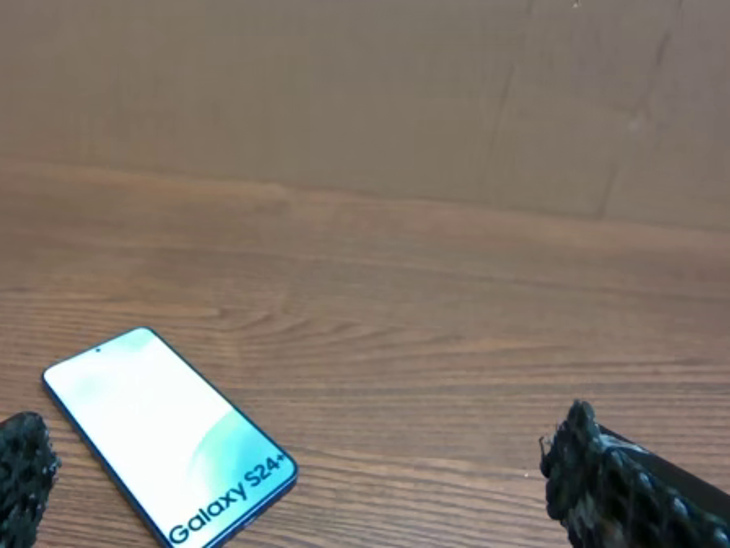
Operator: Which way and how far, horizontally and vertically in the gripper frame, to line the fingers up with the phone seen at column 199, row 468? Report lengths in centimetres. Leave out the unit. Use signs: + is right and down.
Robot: -5.7, 14.5
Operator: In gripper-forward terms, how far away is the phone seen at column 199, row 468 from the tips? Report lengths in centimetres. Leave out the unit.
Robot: 12.4
